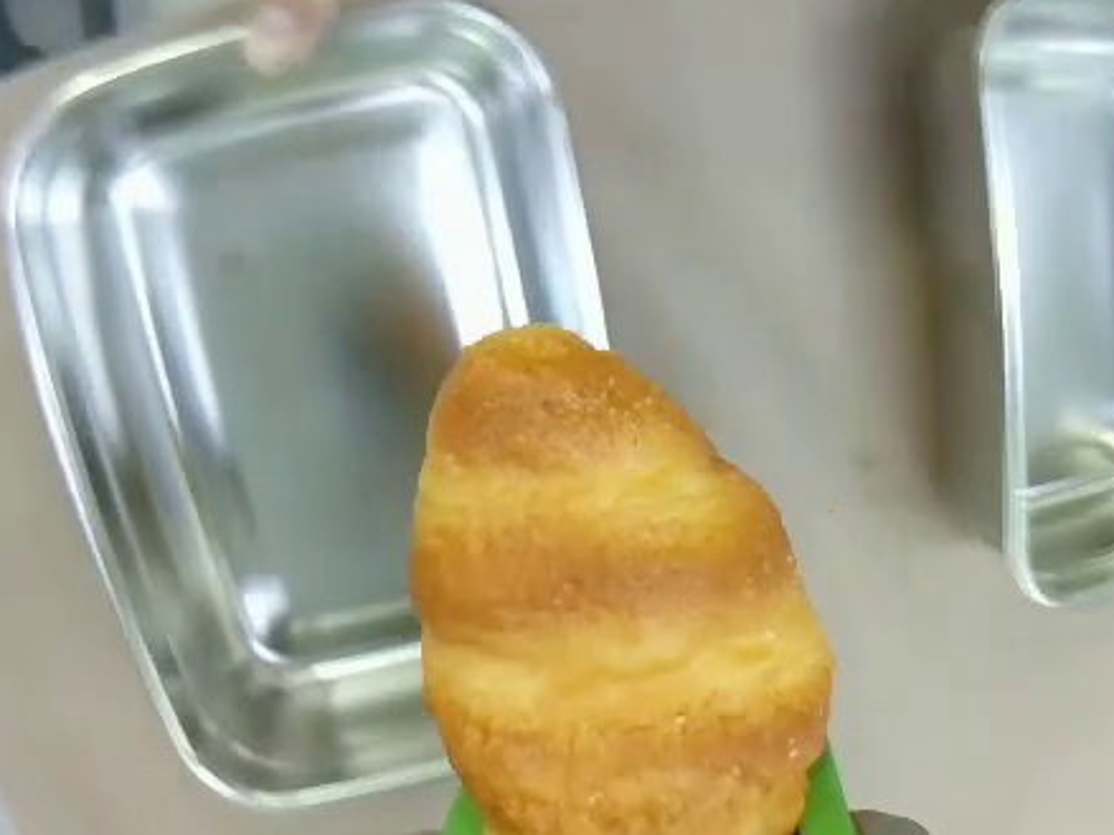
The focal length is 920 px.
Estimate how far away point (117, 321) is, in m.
0.22
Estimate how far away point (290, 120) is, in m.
0.21
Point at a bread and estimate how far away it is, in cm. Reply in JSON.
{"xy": [617, 691], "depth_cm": 10.6}
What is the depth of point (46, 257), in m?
0.18
